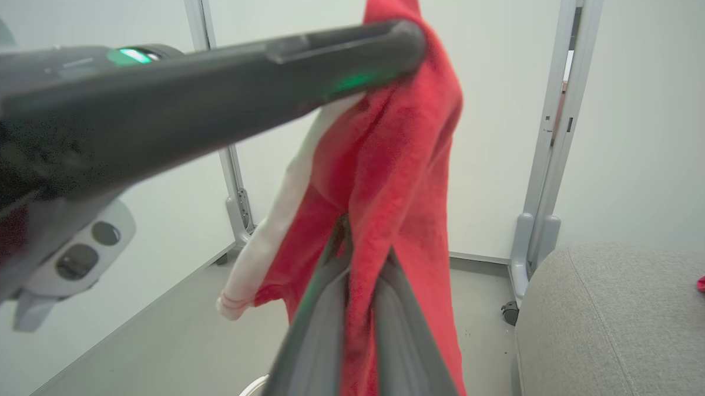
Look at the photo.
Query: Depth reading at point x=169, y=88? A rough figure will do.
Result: Somewhere near 6 cm.
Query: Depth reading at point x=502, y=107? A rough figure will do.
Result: Somewhere near 74 cm.
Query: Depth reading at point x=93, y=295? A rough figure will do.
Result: Somewhere near 62 cm.
